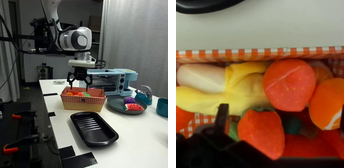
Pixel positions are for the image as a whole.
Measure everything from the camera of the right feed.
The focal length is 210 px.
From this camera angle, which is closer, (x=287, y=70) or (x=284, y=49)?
(x=284, y=49)

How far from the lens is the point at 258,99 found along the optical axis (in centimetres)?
21.5

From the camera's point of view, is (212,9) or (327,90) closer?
(327,90)

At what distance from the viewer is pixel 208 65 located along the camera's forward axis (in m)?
0.22

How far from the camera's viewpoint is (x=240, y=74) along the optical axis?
210mm

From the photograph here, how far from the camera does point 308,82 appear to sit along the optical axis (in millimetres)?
194

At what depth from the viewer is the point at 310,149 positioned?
22.5 cm

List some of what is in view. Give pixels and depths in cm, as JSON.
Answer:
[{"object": "pink-red fruit", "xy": [289, 85], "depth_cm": 19.2}, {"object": "peeled banana", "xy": [209, 98], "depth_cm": 21.0}, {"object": "strawberry", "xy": [261, 133], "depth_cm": 20.0}]

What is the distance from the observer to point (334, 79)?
0.21m

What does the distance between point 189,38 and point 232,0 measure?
2.99 inches

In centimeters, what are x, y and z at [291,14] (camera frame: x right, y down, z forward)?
(4.0, -8.8, 26.7)

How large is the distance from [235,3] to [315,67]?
11.2 cm

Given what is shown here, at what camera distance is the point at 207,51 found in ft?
0.52

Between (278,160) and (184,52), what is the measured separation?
0.349 ft

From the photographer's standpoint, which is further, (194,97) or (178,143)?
(194,97)

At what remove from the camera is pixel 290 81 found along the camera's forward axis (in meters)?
0.19

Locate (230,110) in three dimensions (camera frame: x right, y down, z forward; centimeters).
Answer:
(-3.1, 2.9, 21.9)

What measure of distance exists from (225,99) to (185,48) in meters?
0.10
